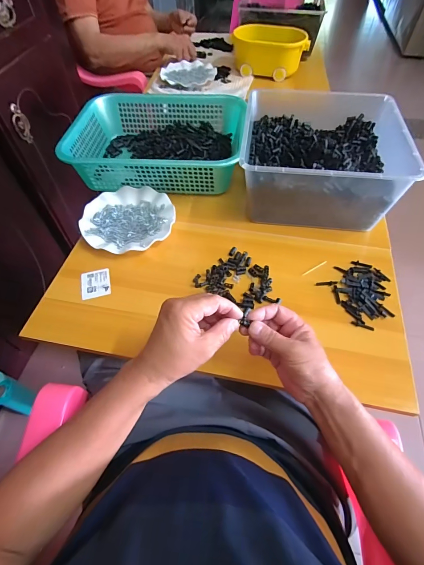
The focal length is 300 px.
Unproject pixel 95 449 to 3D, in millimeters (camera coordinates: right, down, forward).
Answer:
(-121, 173, 314)

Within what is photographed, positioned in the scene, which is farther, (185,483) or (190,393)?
(190,393)

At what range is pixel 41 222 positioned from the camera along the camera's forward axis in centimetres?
92.3

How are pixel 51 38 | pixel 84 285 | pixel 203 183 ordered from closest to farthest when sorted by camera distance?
pixel 84 285, pixel 203 183, pixel 51 38

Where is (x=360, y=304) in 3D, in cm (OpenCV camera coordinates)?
(24.3, 3.5, 49.7)

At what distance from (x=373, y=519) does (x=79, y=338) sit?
1.481ft

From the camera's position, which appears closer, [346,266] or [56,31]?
[346,266]

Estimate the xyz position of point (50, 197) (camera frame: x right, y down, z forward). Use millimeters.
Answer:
(-477, -253, 898)

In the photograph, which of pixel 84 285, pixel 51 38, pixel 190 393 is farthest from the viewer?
pixel 51 38

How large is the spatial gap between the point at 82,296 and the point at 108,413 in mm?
259

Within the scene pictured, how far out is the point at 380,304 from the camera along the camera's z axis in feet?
1.626

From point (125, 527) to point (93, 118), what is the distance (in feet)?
2.632

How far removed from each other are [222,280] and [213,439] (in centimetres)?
25.5

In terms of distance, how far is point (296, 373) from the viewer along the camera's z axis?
0.348 m

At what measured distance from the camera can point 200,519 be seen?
0.885 ft

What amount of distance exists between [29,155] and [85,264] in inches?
17.75

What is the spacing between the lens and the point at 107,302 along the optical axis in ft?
1.724

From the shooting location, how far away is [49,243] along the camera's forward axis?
96.7 centimetres

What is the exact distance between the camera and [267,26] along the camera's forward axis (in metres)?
0.970

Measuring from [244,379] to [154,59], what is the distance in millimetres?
1222

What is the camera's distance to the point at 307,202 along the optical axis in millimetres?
552

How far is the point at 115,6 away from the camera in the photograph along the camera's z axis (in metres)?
1.044

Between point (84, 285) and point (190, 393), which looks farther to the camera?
point (84, 285)
